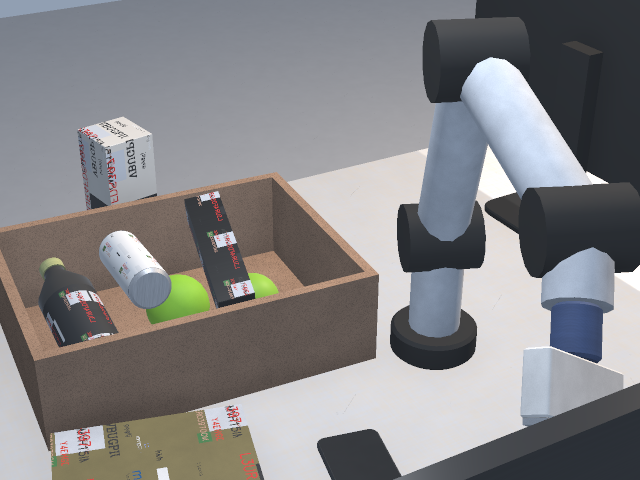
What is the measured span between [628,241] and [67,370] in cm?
58.1

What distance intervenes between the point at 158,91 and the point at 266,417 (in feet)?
11.53

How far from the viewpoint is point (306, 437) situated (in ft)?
3.82

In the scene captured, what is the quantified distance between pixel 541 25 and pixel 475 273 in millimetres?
374

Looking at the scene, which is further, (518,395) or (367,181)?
(367,181)

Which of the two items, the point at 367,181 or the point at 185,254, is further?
the point at 367,181

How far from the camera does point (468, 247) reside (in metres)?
1.20

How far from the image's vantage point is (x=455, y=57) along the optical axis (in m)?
1.00

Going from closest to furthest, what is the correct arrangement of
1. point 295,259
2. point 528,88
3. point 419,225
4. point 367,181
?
point 528,88 → point 419,225 → point 295,259 → point 367,181

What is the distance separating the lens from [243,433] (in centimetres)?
112.2

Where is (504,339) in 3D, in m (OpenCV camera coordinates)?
(0.232, 0.125, 1.327)

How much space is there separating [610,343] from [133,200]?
0.65 m

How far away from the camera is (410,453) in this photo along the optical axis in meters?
1.14

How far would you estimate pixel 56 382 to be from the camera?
1.11 m

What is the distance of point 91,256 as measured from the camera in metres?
1.39

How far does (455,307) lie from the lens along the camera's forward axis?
4.131ft

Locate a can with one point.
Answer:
(135, 270)

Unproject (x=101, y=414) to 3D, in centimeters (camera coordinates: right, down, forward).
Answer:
(-23.8, 19.0, 115.0)
